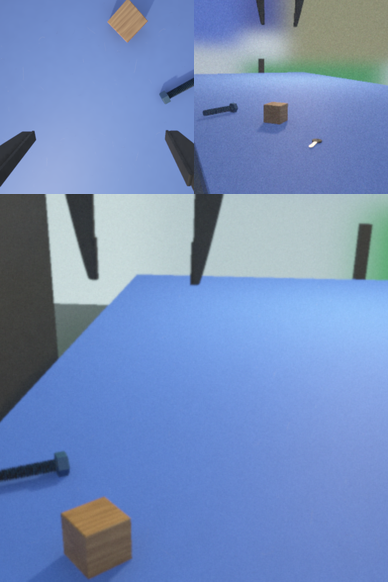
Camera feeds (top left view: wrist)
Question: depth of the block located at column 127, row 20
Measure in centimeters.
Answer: 25.3cm

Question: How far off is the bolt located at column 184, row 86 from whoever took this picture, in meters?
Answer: 0.310m

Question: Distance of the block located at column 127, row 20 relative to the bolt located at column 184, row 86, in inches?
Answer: 6.5in

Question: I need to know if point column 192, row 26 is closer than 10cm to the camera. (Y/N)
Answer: N

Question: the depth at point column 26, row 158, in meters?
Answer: 0.428m

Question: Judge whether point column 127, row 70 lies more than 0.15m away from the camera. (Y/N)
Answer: Y

